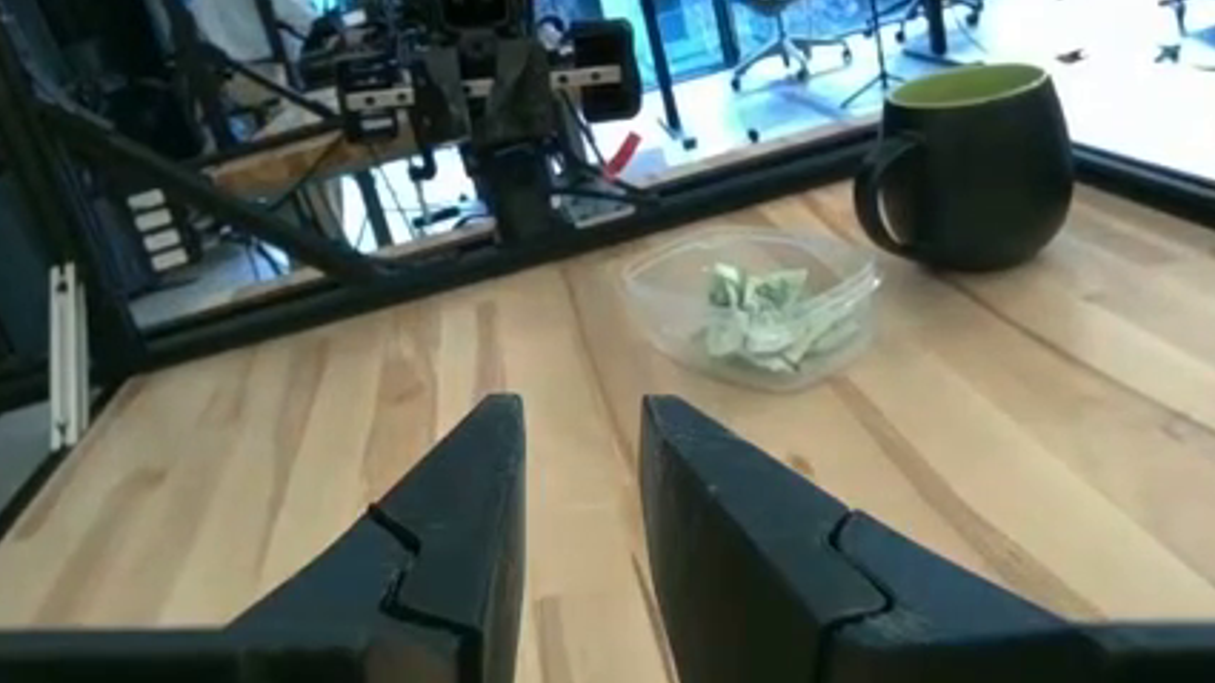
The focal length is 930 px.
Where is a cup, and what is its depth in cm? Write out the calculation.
Pixel: (964, 181)
Edge pixels: (861, 167), (1073, 167)
Apparent size = 1073 - 861 = 212 px
Actual size ≈ 11.2 cm
Distance = focal length * actual size / apparent size = 930 * 11.2 / 212 = 49.1 cm
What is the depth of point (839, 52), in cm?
451.6
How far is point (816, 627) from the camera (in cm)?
6.2
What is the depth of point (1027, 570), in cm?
32.2
